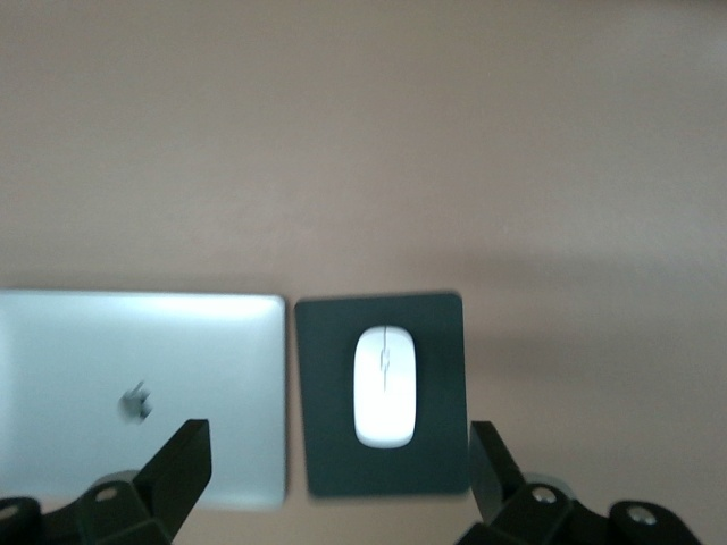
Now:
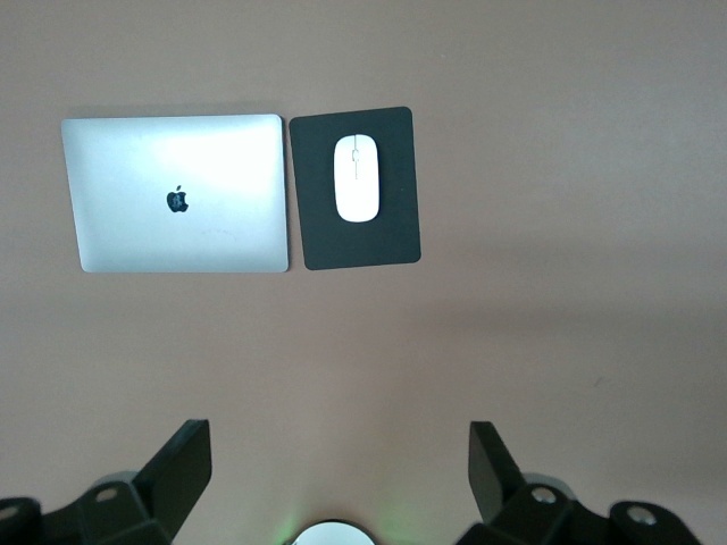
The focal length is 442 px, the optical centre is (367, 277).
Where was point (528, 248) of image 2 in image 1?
[623, 485]
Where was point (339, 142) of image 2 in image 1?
[362, 336]
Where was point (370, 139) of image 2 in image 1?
[406, 334]
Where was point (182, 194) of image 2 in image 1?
[144, 393]
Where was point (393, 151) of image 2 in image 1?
[436, 352]
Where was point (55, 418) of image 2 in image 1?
out of view
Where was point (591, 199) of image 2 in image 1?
[711, 422]
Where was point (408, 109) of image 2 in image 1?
[457, 294]
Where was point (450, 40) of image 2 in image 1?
[516, 209]
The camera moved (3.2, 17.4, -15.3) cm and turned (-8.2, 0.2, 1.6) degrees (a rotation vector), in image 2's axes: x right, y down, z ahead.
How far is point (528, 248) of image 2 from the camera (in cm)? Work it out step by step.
In image 1: (623, 485)
Lens distortion: small
Corrected for the turn = (623, 485) rotated by (8.2, -0.2, -1.6) degrees = (612, 405)
Disparity in y = 405 − 248 = 157 px
Pixels from centre = 405 − 277 = 128 px
Depth = (focal length × move down − pixels from centre × move ahead) / disparity = (442 × 17.4 − 128 × (-15.3)) / 157 = (7690.8 − (-1958.4)) / 157 = 9649.2 / 157 = 61.5 cm
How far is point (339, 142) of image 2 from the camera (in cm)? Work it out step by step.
In image 1: (362, 336)
Lens distortion: small
Corrected for the turn = (362, 336) rotated by (8.2, -0.2, -1.6) degrees = (361, 273)
Disparity in y = 273 − 142 = 131 px
Pixels from centre = 273 − 277 = -4 px
Depth = (focal length × move down − pixels from centre × move ahead) / disparity = (442 × 17.4 − (-4) × (-15.3)) / 131 = (7690.8 − 61.2) / 131 = 7629.6 / 131 = 58.2 cm
